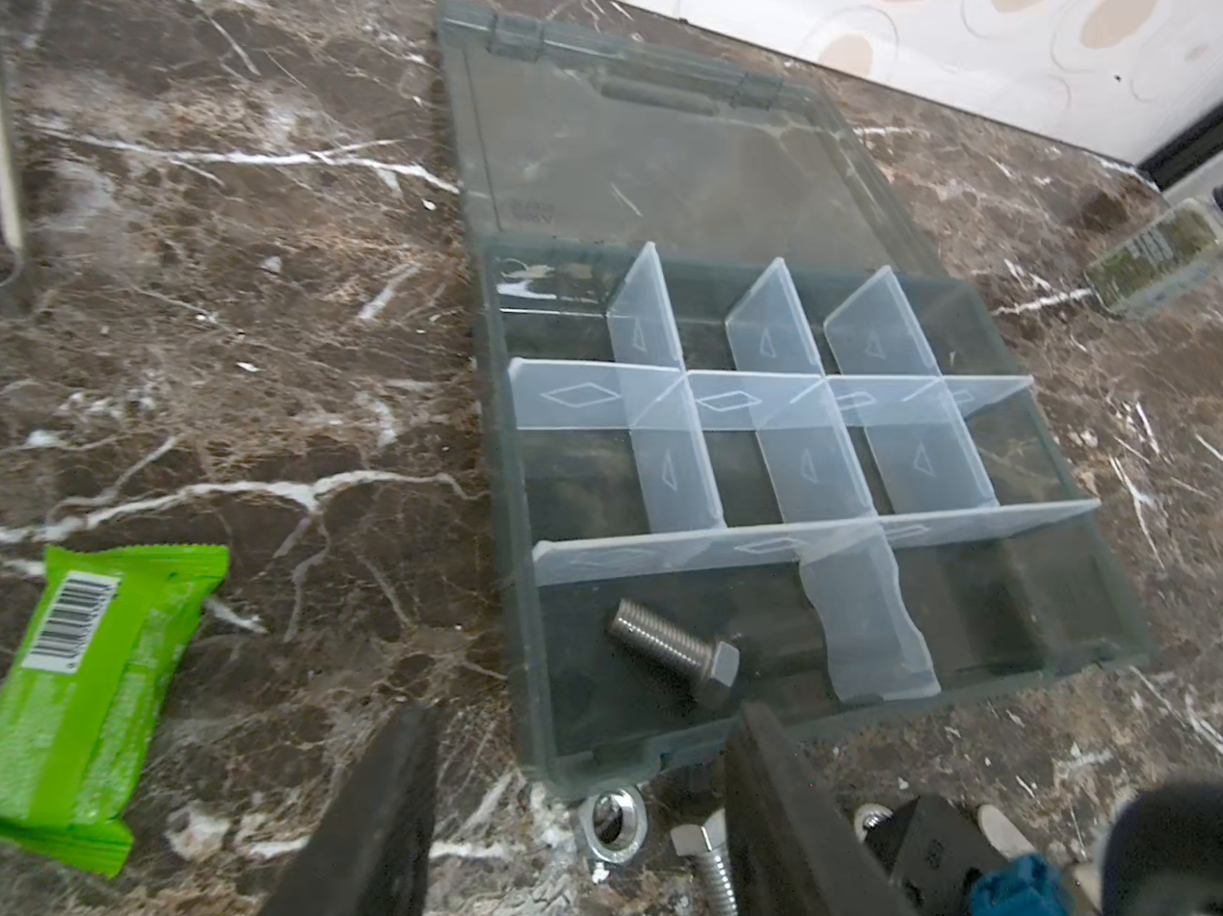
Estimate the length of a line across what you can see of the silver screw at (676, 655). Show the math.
Real size ≈ 5.0 cm
Opposite edges: (610, 623), (733, 682)
Size in the image = √((733 − 610)² + (682 − 623)²) = 136 px
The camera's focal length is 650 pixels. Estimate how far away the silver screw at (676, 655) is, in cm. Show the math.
Distance from the camera = focal length × real size ÷ size in the image = 650 × 5.0 ÷ 136 = 23.9 cm
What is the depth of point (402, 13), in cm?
40.0
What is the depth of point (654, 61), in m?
0.46
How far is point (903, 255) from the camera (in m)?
0.43
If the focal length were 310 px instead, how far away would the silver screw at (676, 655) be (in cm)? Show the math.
Distance from the camera = focal length × real size ÷ size in the image = 310 × 5.0 ÷ 136 = 11.4 cm
